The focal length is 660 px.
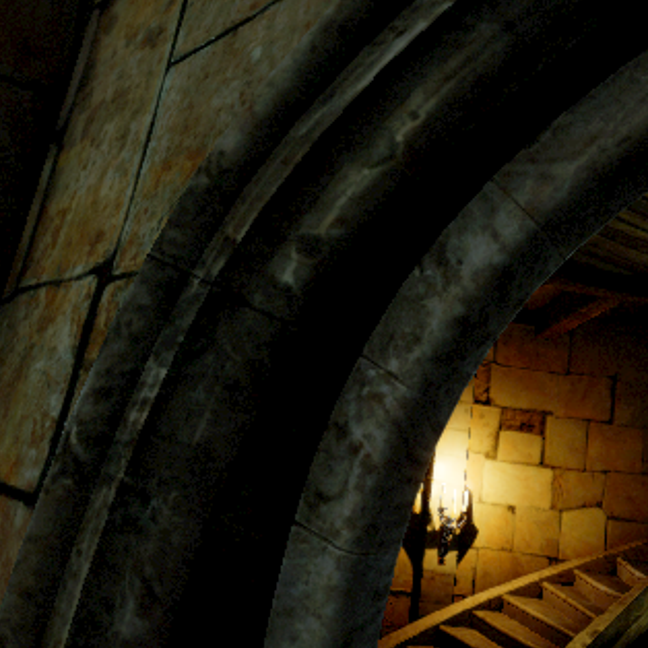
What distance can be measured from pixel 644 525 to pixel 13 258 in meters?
9.08

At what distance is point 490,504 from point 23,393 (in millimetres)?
8397

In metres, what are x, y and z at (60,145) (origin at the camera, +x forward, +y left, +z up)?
(1.70, 0.68, 0.46)

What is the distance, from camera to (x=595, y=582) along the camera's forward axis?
742 centimetres

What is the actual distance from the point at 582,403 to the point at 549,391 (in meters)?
0.47

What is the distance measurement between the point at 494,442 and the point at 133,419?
8696 mm

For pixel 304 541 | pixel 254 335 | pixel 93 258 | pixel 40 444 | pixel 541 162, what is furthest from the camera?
pixel 93 258

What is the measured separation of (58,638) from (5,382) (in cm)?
75

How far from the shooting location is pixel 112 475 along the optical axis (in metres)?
0.91

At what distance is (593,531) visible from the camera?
883cm

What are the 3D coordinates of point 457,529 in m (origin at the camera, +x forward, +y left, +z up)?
(8.62, -1.74, -2.71)

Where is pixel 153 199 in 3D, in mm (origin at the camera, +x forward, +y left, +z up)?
(1238, 320, 231)

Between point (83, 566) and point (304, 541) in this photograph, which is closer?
point (83, 566)

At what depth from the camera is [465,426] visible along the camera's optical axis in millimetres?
8881

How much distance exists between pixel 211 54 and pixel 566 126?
677 mm

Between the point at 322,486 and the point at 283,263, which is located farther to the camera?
the point at 322,486

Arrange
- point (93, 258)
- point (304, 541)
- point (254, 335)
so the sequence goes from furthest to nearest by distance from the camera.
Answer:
point (93, 258)
point (304, 541)
point (254, 335)

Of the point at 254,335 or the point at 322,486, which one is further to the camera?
the point at 322,486

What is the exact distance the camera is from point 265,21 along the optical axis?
3.78 feet

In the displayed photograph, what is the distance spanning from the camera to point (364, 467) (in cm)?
99

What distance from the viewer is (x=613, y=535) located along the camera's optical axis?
876 cm

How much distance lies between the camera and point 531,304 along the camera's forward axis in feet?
30.4

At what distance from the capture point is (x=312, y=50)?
88 cm
